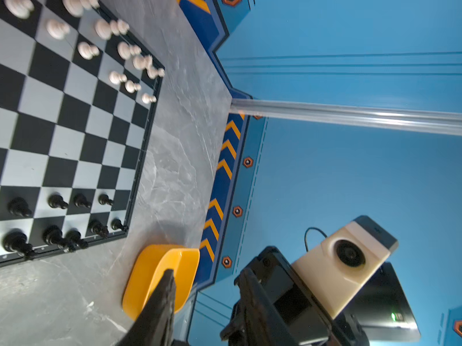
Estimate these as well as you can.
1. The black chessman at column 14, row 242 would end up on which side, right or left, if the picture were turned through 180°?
Right.
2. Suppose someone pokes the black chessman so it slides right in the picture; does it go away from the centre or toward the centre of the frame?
Toward the centre.
